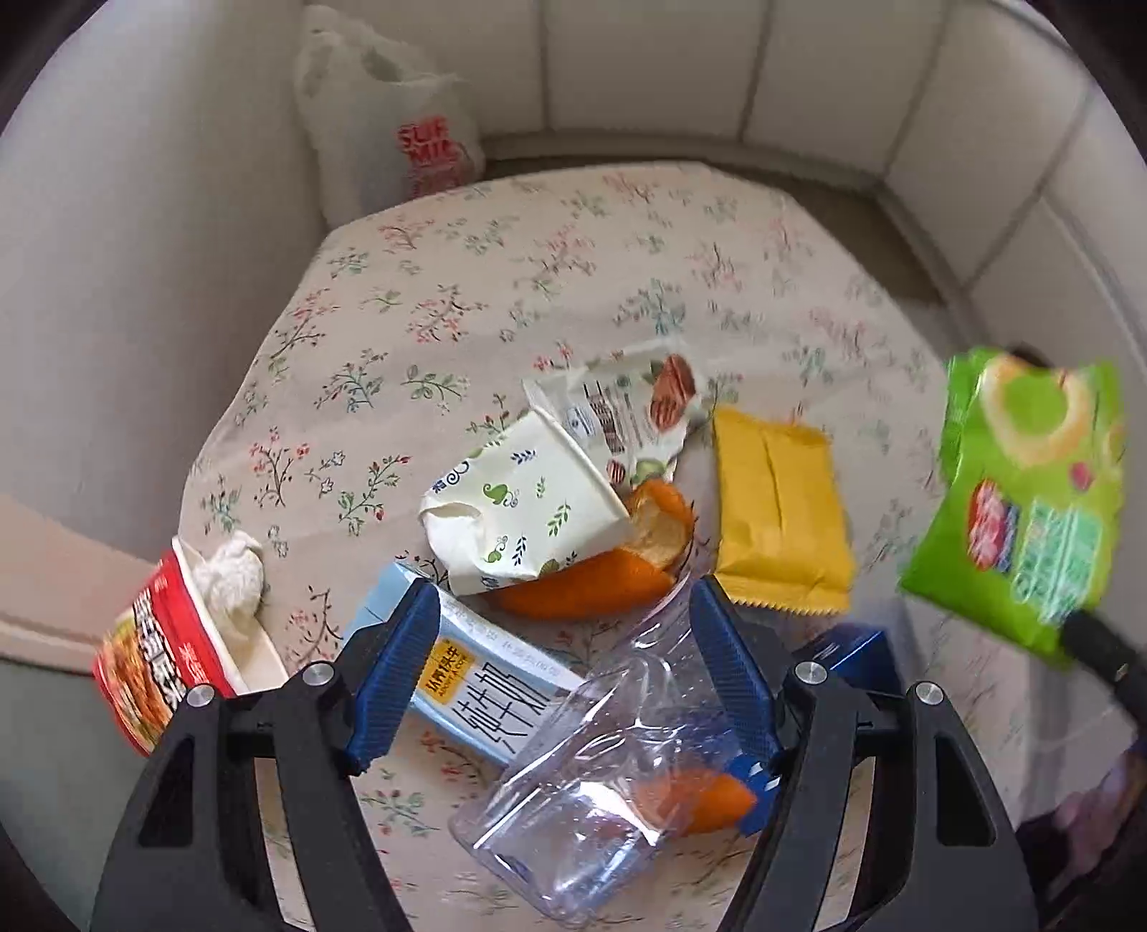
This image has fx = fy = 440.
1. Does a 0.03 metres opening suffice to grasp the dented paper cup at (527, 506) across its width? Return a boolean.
False
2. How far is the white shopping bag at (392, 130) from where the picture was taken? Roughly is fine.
47 centimetres.
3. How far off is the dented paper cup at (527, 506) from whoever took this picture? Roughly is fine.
18 centimetres.
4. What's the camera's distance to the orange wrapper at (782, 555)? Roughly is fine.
16 centimetres.
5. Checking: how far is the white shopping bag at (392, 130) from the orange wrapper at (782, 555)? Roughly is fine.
72 centimetres.
